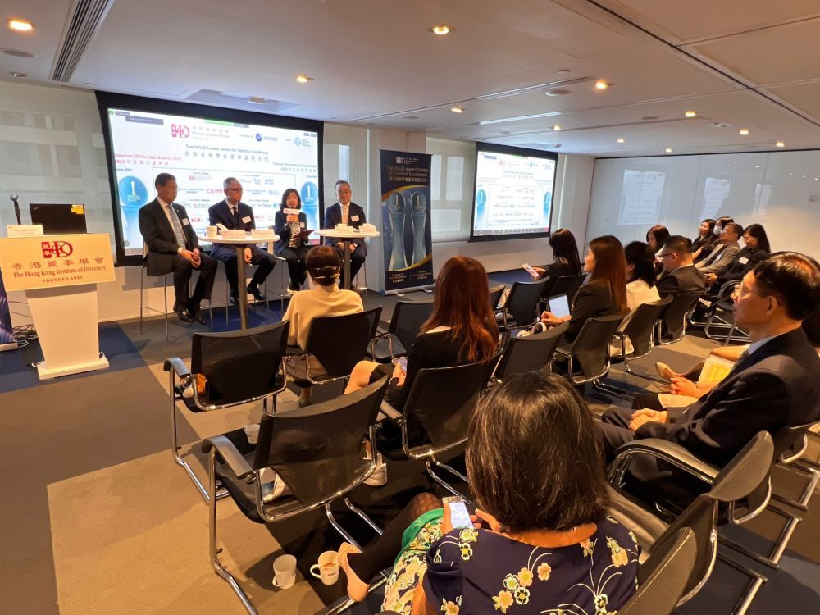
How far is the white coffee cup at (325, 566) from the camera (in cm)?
171.6
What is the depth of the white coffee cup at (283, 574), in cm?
174.5
